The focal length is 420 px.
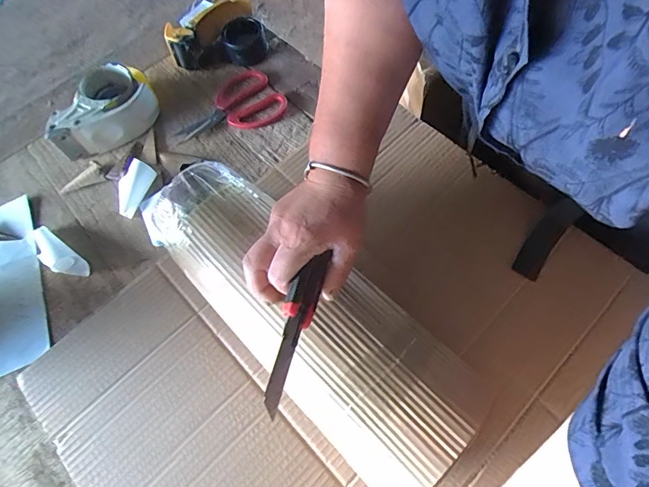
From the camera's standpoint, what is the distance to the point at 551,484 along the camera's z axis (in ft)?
1.039

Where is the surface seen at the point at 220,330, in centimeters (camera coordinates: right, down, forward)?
(-12.9, 10.7, 51.6)

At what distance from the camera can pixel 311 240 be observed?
1.171ft

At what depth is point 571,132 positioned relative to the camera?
22.5 cm

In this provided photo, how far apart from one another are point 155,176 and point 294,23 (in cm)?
136.3

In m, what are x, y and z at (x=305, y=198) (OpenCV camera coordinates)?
(-0.017, -0.040, 0.374)

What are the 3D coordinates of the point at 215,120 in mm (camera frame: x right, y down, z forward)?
(-175, -197, 662)

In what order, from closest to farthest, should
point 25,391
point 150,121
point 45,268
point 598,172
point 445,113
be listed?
1. point 598,172
2. point 25,391
3. point 45,268
4. point 150,121
5. point 445,113

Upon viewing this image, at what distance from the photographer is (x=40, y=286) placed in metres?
0.544

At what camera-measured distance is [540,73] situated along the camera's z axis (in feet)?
0.744

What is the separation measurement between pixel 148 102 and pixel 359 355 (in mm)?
503

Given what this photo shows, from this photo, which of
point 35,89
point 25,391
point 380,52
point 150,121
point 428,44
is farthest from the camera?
point 35,89

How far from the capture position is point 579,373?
484mm

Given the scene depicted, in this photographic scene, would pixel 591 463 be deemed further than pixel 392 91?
No

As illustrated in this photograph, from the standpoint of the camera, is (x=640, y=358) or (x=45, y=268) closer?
(x=640, y=358)

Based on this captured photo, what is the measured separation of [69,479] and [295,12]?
5.753ft

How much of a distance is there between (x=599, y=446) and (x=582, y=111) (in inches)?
8.02

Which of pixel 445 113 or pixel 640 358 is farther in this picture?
pixel 445 113

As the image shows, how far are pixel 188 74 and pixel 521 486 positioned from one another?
2.328 feet

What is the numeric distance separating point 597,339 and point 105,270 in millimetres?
624

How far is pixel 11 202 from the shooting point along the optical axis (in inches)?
22.73

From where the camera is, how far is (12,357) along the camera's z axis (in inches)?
19.83

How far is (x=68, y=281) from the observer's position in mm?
545
